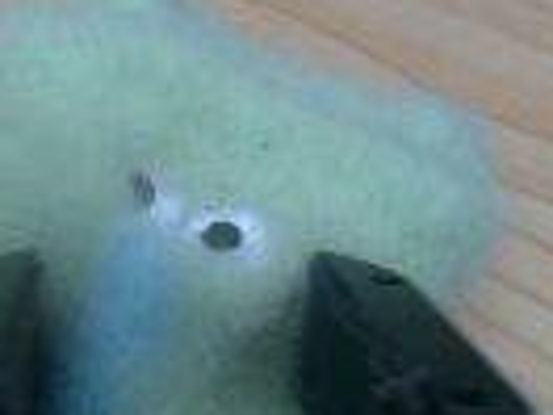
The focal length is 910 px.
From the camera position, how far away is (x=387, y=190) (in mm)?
95

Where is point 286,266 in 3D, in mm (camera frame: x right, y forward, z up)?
(1, 91, -6)

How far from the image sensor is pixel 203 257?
0.292 feet

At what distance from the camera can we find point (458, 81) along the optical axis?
0.162 meters

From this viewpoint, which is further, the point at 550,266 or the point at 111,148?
the point at 550,266

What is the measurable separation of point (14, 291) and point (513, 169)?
0.093 meters

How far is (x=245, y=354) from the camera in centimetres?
8.9

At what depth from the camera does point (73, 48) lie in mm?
101

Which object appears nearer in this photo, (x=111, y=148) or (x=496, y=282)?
(x=111, y=148)

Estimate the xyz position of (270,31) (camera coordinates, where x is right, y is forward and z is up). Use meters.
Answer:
(-0.002, 0.159, 0.029)

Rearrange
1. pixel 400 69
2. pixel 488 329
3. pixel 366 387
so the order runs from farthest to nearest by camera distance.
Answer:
1. pixel 400 69
2. pixel 488 329
3. pixel 366 387

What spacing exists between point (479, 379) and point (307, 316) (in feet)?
0.065

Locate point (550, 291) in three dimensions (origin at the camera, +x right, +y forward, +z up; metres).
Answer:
(0.038, 0.141, -0.012)

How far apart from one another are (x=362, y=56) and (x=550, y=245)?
43 millimetres

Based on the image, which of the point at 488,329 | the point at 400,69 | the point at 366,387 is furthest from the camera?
the point at 400,69

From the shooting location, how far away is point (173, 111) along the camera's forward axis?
98mm

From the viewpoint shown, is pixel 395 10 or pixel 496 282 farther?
pixel 395 10

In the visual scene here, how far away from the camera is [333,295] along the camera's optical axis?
0.282ft

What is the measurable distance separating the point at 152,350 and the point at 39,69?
0.114 feet

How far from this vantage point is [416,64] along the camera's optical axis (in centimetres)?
16.2

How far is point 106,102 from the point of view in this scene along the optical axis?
0.321 ft

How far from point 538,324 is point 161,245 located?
69 mm

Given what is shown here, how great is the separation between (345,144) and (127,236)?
0.024 meters
